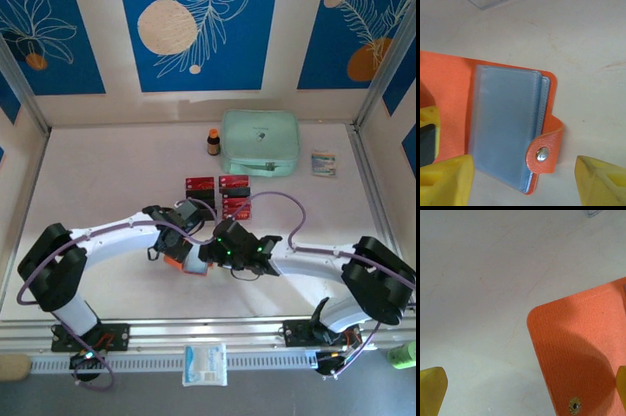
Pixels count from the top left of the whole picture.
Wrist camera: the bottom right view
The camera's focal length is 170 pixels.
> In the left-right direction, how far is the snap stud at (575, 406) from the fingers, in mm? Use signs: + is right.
21
